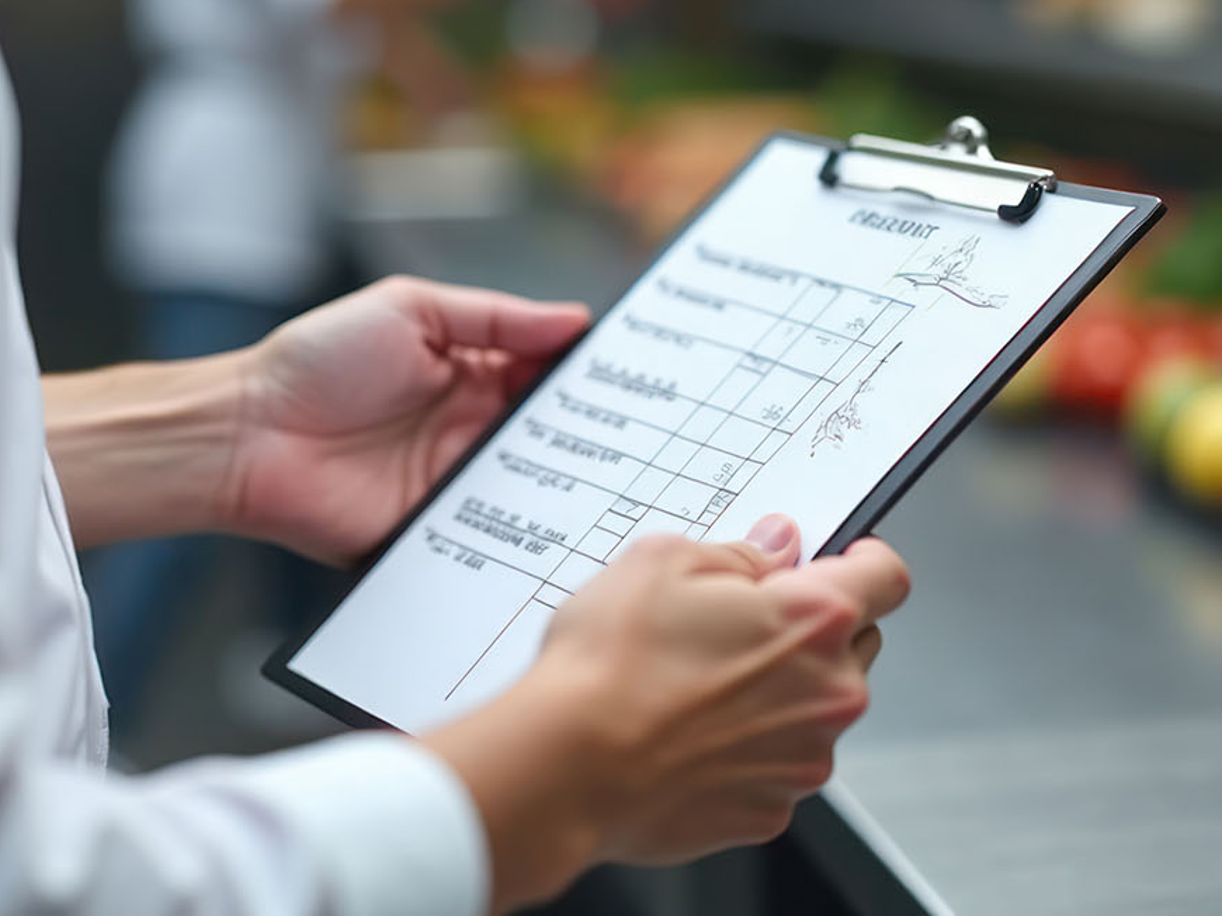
Prompt: Estimate the camera's range to the metal clipboard clip at pixel [951, 159].
Options: 63.1 centimeters | 35.3 centimeters | 112.5 centimeters
Response: 112.5 centimeters

Prompt: Could you estimate how far the clipboard at pixel [843, 183] is from the camera?
Options: 361.5 centimeters | 115.9 centimeters | 65.6 centimeters | 204.7 centimeters
Response: 115.9 centimeters

Prompt: how long the clipboard at pixel [843, 183] in real life
Options: 13.0 centimeters | 22.2 centimeters | 64.9 centimeters | 37.9 centimeters
Response: 37.9 centimeters

Prompt: What's the depth of the white paper form at pixel [701, 415] in this frame?
Options: 69.7 centimeters | 109.6 centimeters
Response: 109.6 centimeters

Prompt: how long is the thing, the white paper form at pixel [701, 415]
Options: 55.5 centimeters | 22.9 centimeters | 14.7 centimeters | 35.6 centimeters
Response: 35.6 centimeters

